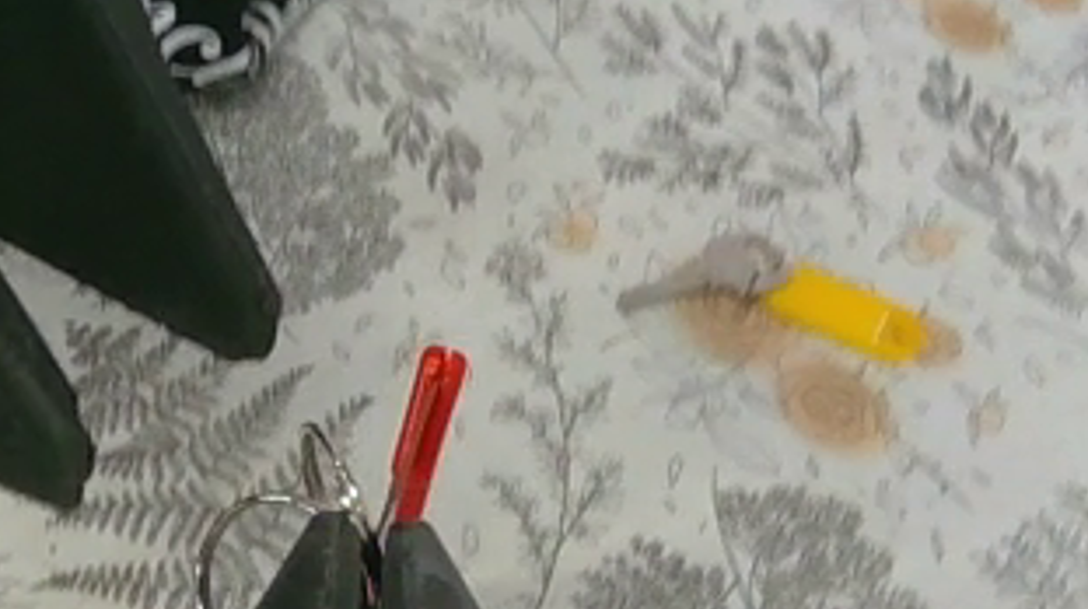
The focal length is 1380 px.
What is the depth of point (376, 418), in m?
0.37
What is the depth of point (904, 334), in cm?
38.7
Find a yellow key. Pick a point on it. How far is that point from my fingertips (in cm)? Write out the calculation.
Where the fingertips would meet: pixel (373, 554), depth ≈ 14.9 cm
Yellow key: pixel (813, 299), depth ≈ 39.0 cm
Ahead = object depth - fingertip depth = 39.0 - 14.9 = 24.1 cm
Right of the fingertips ≈ 12.4 cm
Down from the fingertips ≈ -4.3 cm
Distance = √(ahead² + right² + down²) = √(24.1² + 12.4² + (-4.3)²) = 27.4 cm
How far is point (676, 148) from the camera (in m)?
0.43
